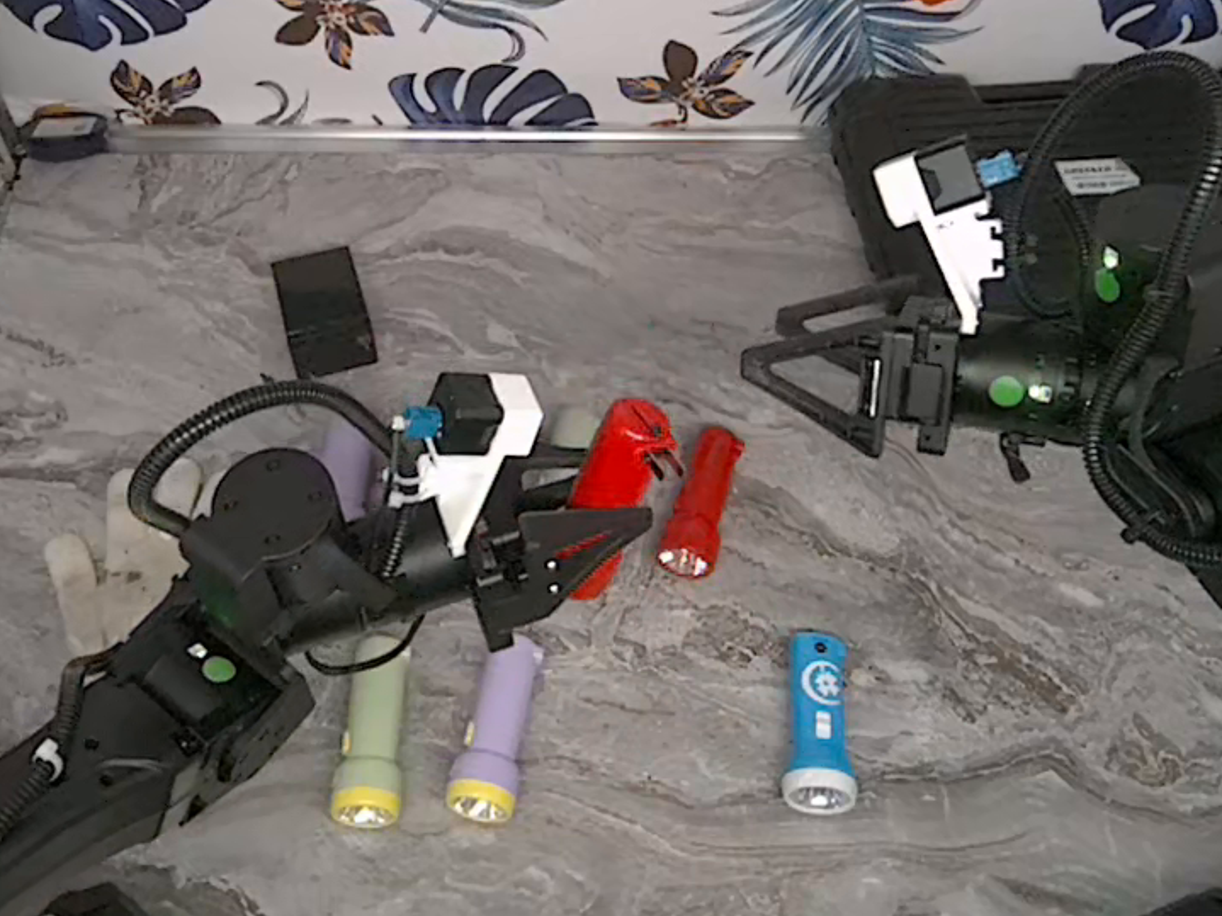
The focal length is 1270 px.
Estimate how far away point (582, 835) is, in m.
0.841
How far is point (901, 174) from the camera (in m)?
0.619
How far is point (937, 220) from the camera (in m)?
0.615
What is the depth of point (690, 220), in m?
1.185
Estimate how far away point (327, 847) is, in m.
0.835
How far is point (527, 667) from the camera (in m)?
0.884
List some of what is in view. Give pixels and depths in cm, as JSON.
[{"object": "blue flashlight", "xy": [820, 779], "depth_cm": 82.0}, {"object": "black tape roll", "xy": [60, 130], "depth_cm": 124.0}, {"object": "small black box", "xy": [322, 296], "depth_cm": 107.4}]
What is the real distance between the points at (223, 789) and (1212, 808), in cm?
66.0
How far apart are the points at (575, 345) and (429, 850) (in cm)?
43.2
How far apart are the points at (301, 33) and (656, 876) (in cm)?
78.5
